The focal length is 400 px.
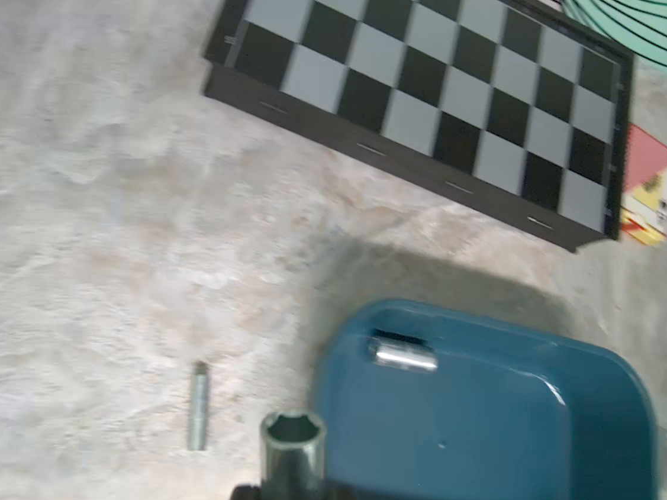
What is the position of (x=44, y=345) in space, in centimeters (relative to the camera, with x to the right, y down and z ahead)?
(-18.9, 5.8, 23.7)

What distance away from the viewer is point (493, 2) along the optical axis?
1.252ft

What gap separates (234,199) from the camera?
301 millimetres

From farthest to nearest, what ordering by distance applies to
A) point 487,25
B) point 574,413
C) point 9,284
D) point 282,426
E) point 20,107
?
point 487,25, point 574,413, point 20,107, point 9,284, point 282,426

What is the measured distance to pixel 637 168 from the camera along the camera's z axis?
415 mm

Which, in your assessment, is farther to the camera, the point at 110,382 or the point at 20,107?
the point at 20,107

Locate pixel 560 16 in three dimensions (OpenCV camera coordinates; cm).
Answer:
(20.6, -19.9, 40.5)

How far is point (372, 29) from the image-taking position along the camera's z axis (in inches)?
13.10

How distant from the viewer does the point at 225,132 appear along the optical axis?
12.26 inches

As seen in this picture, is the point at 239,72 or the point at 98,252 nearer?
the point at 98,252

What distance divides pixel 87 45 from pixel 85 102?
0.04 meters

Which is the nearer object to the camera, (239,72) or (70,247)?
(70,247)

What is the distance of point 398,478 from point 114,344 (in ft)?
0.73

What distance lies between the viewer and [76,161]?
0.27m

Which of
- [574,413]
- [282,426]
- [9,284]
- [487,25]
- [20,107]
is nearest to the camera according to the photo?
[282,426]

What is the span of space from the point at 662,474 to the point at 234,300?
1.293 feet

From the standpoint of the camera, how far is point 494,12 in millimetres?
379

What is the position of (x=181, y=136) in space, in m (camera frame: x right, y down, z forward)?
(-0.118, -0.080, 0.300)

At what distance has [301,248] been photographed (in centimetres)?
30.9

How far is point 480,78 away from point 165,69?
256mm

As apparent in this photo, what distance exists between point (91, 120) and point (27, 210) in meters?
0.08

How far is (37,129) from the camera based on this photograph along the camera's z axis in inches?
10.52
